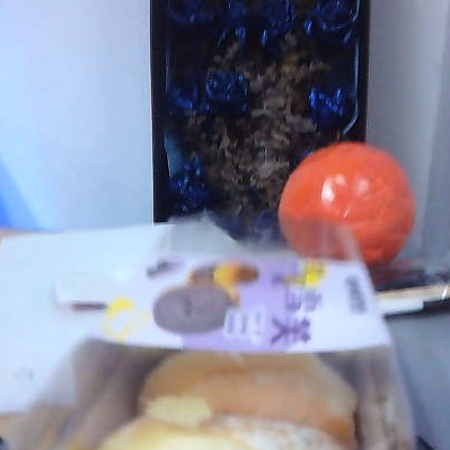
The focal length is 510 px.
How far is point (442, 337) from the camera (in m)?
0.233
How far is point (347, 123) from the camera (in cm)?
53.2
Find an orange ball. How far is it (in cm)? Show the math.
Position in the image: (351, 185)
Opposite edges: (283, 191), (414, 210)
Size in pixels = sqrt((414 - 283)^2 + (210 - 191)^2) = 132 px
Actual size: about 7.3 cm
Depth = focal length * actual size / size in pixels = 510 * 7.3 / 132 = 28.2 cm
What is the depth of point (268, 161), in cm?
53.0
